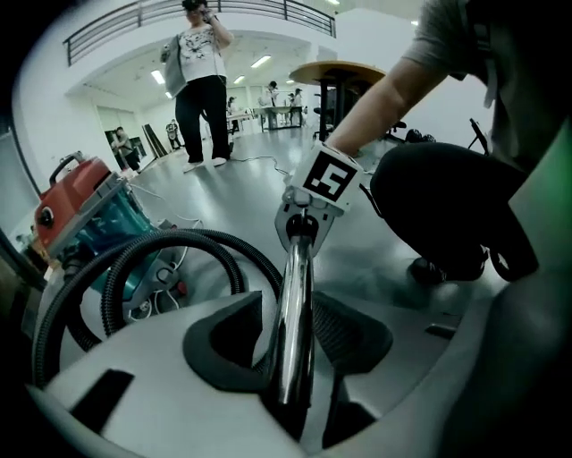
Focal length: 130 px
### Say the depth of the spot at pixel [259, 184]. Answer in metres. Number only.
0.796

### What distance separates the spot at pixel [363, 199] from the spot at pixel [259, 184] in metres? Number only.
0.592

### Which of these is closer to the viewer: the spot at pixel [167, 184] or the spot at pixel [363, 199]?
spot at pixel [363, 199]

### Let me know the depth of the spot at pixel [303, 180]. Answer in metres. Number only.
0.166

